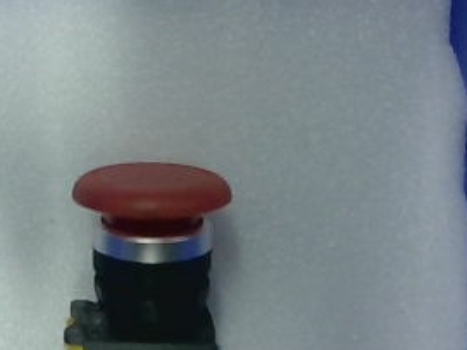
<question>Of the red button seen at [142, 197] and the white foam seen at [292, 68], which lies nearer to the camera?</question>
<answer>the red button</answer>
